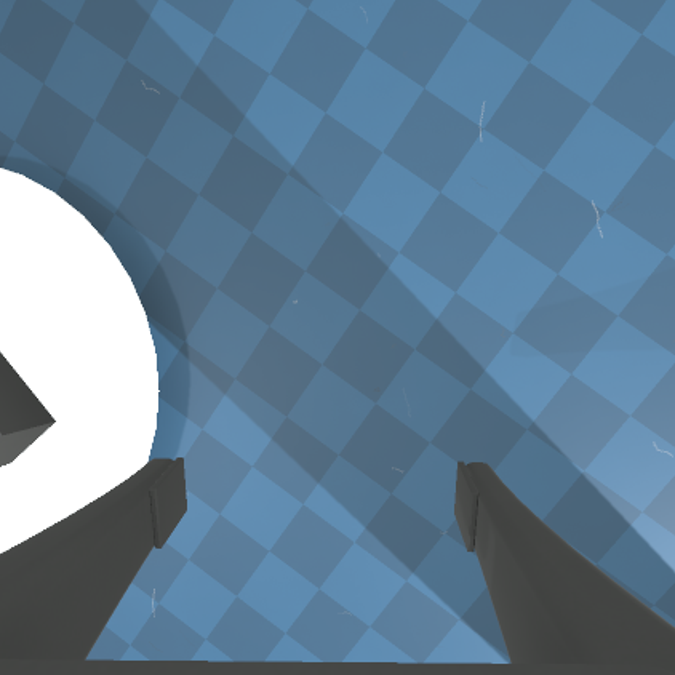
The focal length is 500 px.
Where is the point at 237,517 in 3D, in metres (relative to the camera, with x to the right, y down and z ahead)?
(-0.051, 0.092, 0.253)

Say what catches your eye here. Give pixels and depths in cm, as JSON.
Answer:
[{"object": "plate", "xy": [51, 338], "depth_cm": 26.5}]

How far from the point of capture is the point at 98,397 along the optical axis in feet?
0.845

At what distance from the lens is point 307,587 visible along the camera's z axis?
247mm

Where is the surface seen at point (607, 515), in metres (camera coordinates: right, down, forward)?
(0.123, 0.082, 0.217)

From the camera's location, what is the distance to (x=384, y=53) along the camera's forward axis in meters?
0.231

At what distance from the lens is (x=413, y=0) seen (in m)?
0.228

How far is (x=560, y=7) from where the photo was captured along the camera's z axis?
21.6 cm

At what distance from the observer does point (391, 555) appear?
0.237 meters

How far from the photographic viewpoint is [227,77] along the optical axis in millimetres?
246

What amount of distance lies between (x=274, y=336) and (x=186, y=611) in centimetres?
15.5

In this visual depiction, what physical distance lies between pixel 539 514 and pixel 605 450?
0.136 feet

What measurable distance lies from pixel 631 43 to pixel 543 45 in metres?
0.035

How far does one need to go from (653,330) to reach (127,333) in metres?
0.239

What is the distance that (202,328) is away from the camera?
0.253m
